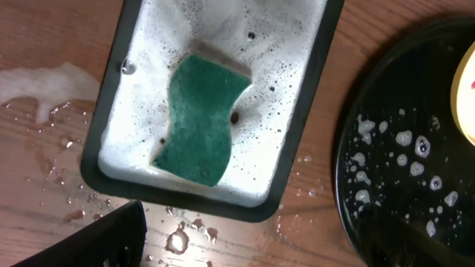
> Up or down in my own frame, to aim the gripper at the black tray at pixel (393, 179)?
Down.
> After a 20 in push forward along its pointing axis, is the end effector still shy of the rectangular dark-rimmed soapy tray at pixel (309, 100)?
No.
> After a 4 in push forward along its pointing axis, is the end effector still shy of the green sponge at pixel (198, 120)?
Yes.
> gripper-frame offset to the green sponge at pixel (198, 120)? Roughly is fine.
5 cm left, 3 cm down and 15 cm forward.
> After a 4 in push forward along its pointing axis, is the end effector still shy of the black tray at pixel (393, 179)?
Yes.
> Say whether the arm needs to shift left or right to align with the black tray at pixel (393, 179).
Right.
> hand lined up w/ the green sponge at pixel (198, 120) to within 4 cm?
No.
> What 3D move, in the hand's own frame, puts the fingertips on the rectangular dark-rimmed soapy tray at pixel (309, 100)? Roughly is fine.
7 cm right, 3 cm down and 20 cm forward.
